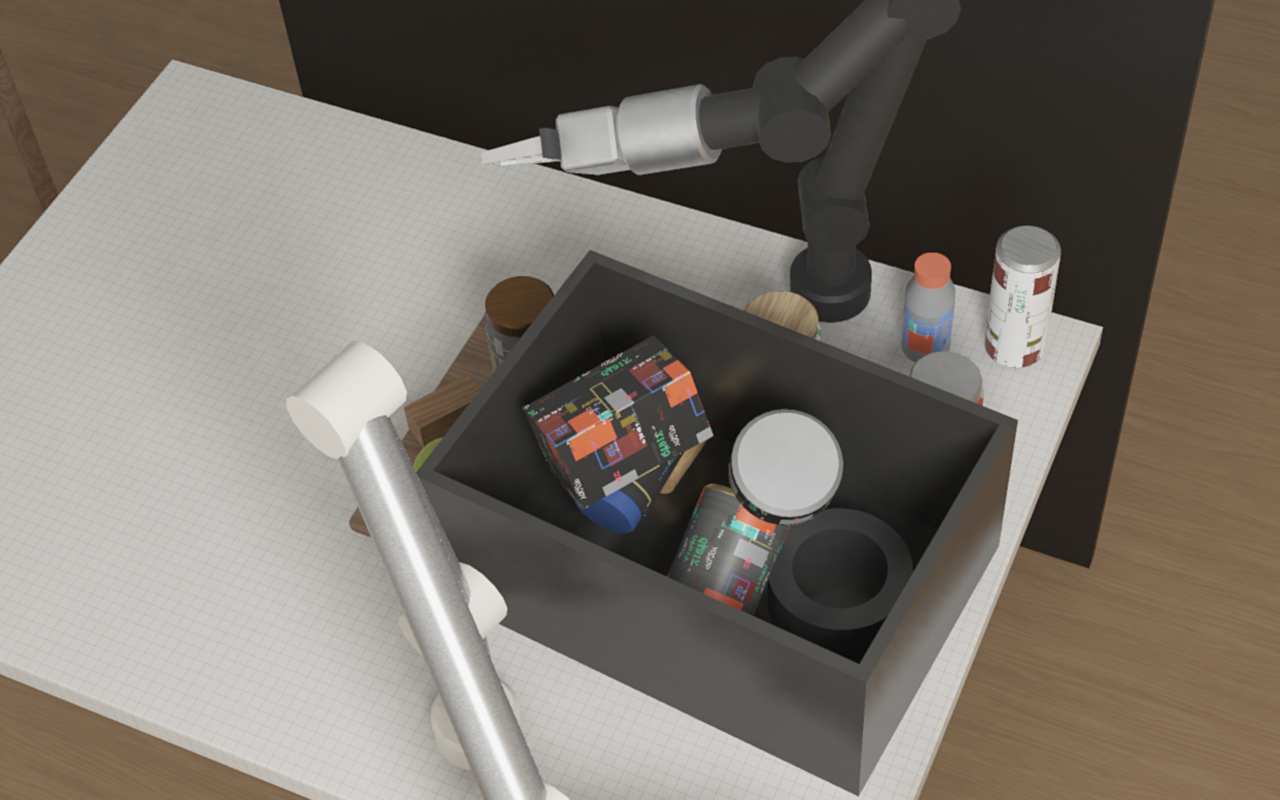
Is it the can at (1021, 296) or the surface at (666, 38) that's closer to the camera?

The can at (1021, 296)

Depth ordering question: the surface at (319, 628) in front of the surface at (570, 105) relative to the camera? Return a boolean.

True

Judging from the image, how far is the can at (1021, 296) from the block at (440, 409)? No need to be exact.

0.5 m

Give the 3D distance separating the surface at (897, 496) and the surface at (570, 105). No need to be exact.

0.7 m

What's farther from the viewpoint: the surface at (719, 510) or the surface at (984, 673)?

The surface at (984, 673)

I'd like the distance from the camera to the block at (440, 409). No need to be exact.

1.8 m

Between the surface at (984, 673) and the surface at (666, 38), what's the distance? No need to be exact.

0.8 m

